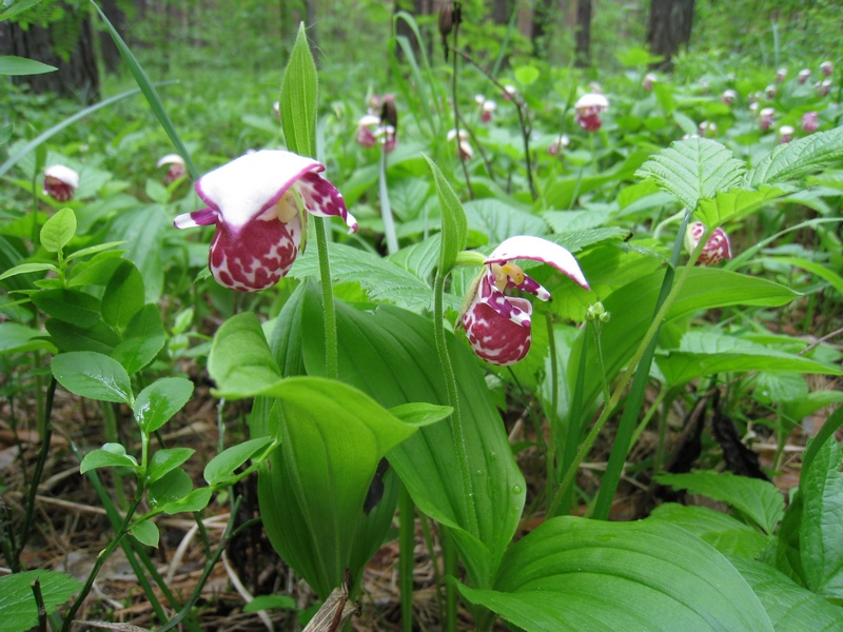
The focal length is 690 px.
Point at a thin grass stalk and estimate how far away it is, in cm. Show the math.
Location: (638, 389)
Opposite edges: (600, 519), (690, 212)
Apparent span = √((690 − 600)² + (519 − 212)²) = 320 px
Real span ≈ 8.2 cm
Distance = focal length × real span / apparent span = 690 × 8.2 / 320 = 17.7 cm
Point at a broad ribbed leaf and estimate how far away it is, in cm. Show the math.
Location: (431, 451)
Opposite edges: (311, 291), (507, 544)
Apparent span = √((507 − 311)² + (544 − 291)²) = 320 px
Real span ≈ 8.2 cm
Distance = focal length × real span / apparent span = 690 × 8.2 / 320 = 17.7 cm
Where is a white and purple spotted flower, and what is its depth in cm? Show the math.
Location: (261, 215)
Opposite edges: (209, 261), (322, 164)
Apparent span = √((322 − 209)² + (261 − 164)²) = 149 px
Real span ≈ 3.0 cm
Distance = focal length × real span / apparent span = 690 × 3.0 / 149 = 13.9 cm
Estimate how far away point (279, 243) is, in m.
0.142
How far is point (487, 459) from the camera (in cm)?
17.8
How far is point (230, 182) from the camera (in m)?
0.125
